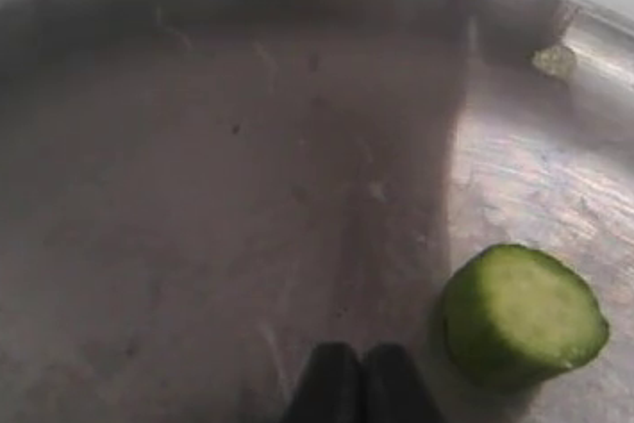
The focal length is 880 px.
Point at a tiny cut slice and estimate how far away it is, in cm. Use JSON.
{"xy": [522, 313], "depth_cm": 12.7}
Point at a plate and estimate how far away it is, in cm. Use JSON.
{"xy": [140, 240], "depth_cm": 12.6}
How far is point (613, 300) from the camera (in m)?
0.154
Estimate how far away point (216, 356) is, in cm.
12.2
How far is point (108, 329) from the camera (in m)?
0.118
